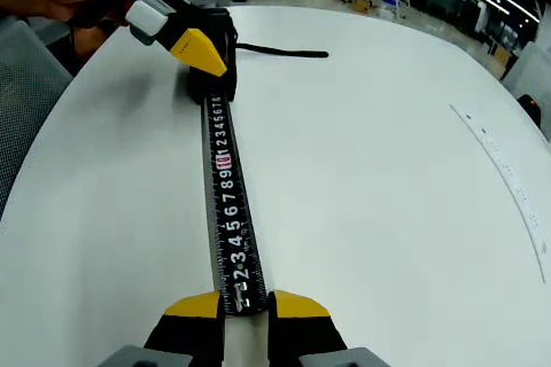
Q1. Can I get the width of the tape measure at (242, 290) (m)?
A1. 0.023 meters

